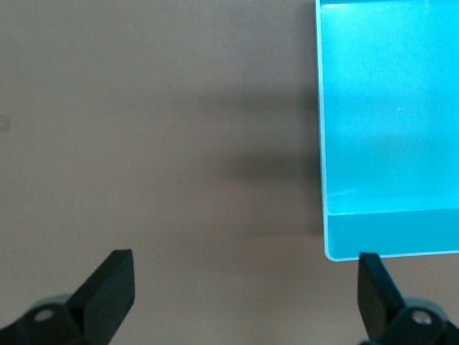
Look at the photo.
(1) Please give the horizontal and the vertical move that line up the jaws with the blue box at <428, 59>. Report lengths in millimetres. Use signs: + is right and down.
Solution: 219, -103
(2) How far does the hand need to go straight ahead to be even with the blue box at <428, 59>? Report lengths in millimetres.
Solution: 355
